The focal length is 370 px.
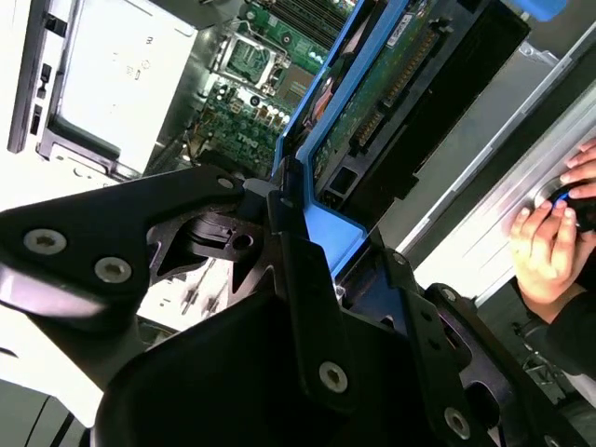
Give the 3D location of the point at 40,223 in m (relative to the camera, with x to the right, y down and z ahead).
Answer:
(-0.048, 0.000, 0.068)

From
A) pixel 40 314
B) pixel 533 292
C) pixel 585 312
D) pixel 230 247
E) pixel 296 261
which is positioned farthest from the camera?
pixel 585 312

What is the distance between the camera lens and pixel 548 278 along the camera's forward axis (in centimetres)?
48.5

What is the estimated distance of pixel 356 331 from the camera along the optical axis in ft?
0.287

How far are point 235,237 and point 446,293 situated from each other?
73mm

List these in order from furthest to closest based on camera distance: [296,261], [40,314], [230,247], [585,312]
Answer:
[585,312]
[230,247]
[296,261]
[40,314]

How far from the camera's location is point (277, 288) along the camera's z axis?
8.6 centimetres

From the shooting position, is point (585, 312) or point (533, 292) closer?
point (533, 292)

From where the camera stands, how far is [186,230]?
10.3cm

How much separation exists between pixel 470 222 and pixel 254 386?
0.524 m

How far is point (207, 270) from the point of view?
55.9cm

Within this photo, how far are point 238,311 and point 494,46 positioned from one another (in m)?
0.105

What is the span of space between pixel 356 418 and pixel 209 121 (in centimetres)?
41.2

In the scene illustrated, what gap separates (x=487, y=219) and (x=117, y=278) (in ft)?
1.783

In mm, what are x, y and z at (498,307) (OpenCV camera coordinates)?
(914, 390, 1654)

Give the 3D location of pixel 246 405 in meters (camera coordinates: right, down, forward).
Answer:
(-0.008, 0.031, 0.062)

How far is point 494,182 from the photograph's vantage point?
298 mm

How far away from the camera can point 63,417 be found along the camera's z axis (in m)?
1.070

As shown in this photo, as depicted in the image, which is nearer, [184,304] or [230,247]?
[230,247]

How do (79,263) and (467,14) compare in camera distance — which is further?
(467,14)

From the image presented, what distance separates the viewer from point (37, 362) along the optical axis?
0.221ft

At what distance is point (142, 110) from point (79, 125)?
55 millimetres

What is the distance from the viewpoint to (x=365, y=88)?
0.136 meters
